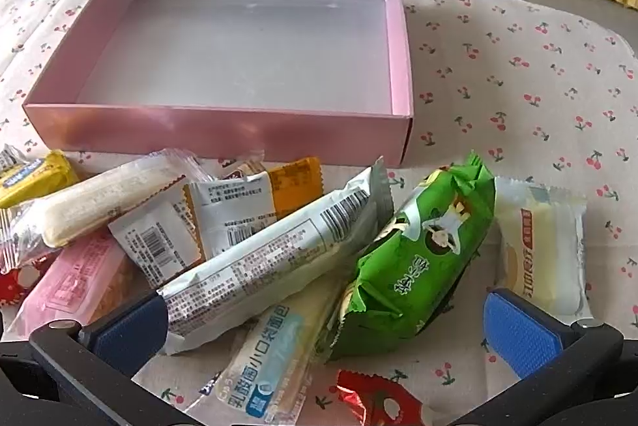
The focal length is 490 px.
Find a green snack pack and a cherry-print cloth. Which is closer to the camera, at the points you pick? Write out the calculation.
Green snack pack: pixel (410, 267), depth ≈ 20.9 cm
Cherry-print cloth: pixel (530, 87), depth ≈ 35.4 cm
Depths: 20.9 < 35.4
Closer: green snack pack
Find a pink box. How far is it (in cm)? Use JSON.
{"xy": [212, 55], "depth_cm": 36.8}
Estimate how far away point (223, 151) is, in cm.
30.1
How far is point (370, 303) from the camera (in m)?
0.195
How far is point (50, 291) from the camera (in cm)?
19.8
